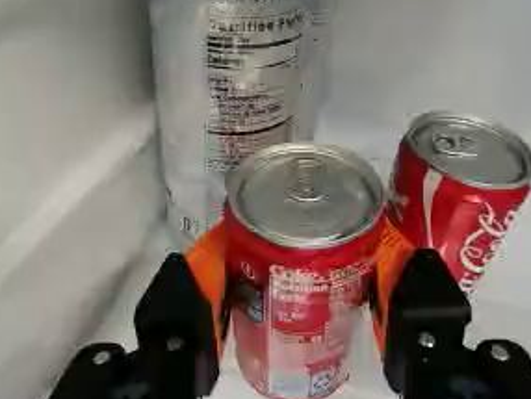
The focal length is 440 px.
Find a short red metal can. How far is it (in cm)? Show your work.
Pixel: (476, 186)
Endpoints: (396, 159), (512, 226)
Size in pixels = sqrt((512 - 396)^2 + (226 - 159)^2) = 134 px
True size: about 5.4 cm
Distance = focal length * true size / size in pixels = 440 * 5.4 / 134 = 17.7 cm
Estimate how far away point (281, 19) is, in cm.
17.8
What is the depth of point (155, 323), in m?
0.122
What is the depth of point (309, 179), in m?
0.143
